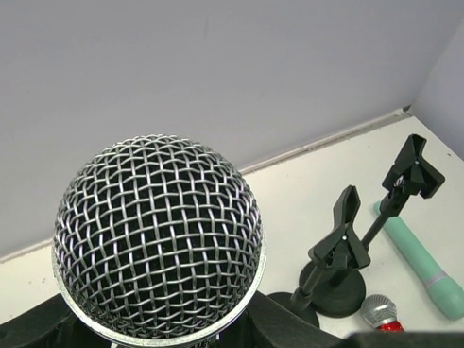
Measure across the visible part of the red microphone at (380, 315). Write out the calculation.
Physical span ≈ 4.7 cm
Edge pixels: (366, 320), (396, 310)
Span in the image = sqrt((396 - 366)^2 + (320 - 310)^2) = 32 px
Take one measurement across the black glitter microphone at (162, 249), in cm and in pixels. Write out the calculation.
Physical span ≈ 5.6 cm
Edge pixels: (84, 167), (232, 321)
Span in the image = sqrt((232 - 84)^2 + (321 - 167)^2) = 214 px
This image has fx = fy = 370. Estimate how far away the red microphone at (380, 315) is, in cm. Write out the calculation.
Depth = focal length * physical span / span in the image = 370 * 4.7 / 32 = 54.3 cm
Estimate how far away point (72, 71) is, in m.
0.475
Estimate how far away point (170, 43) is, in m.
0.500
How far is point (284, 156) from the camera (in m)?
0.800
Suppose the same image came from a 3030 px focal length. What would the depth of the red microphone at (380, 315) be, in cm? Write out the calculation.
Depth = focal length * physical span / span in the image = 3030 * 4.7 / 32 = 445.0 cm
